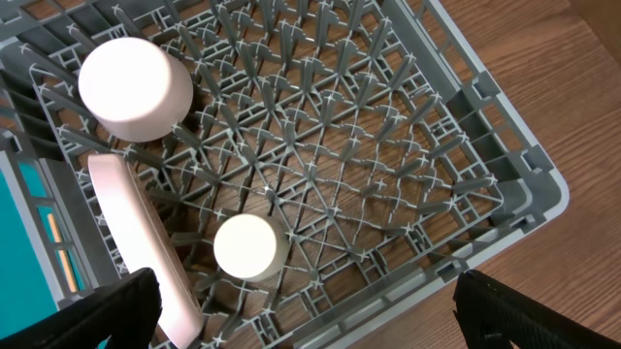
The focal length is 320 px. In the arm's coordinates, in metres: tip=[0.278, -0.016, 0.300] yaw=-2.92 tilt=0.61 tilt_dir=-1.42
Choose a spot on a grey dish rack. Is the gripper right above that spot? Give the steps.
Grey dish rack: pixel (505, 184)
Spot straight below the gripper: (297, 244)
Gap right in the image ≈ 0.252 m
Gap up in the image ≈ 0.073 m
Image right, in the arm's axes = (cos(yaw), sin(yaw)) = (cos(-2.92), sin(-2.92)) = (-0.976, -0.220)
Image up, in the arm's axes = (-sin(yaw), cos(yaw)) = (0.220, -0.976)
Move = gap right × image right + gap up × image up = 0.252 × (-0.976, -0.220) + 0.073 × (0.220, -0.976) = (-0.230, -0.127) m
Goal = tip + move = (0.278, -0.016) + (-0.230, -0.127) = (0.048, -0.143) m
Distance to move = √((-0.230)² + (-0.127)²) = 0.263 m
Lined up (within 0.02 m)? 0.263 ≥ 0.02, so no
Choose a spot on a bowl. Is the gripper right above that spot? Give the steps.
Bowl: pixel (134, 87)
Spot straight below the gripper: (297, 244)
Gap right in the image ≈ -0.176 m
Gap up in the image ≈ 0.165 m
Image right, in the arm's axes = (cos(yaw), sin(yaw)) = (cos(-2.92), sin(-2.92)) = (-0.976, -0.220)
Image up, in the arm's axes = (-sin(yaw), cos(yaw)) = (0.220, -0.976)
Move = gap right × image right + gap up × image up = -0.176 × (-0.976, -0.220) + 0.165 × (0.220, -0.976) = (0.208, -0.122) m
Goal = tip + move = (0.278, -0.016) + (0.208, -0.122) = (0.486, -0.138) m
Distance to move = √(0.208² + (-0.122)²) = 0.241 m
Lined up (within 0.02 m)? 0.241 ≥ 0.02, so no
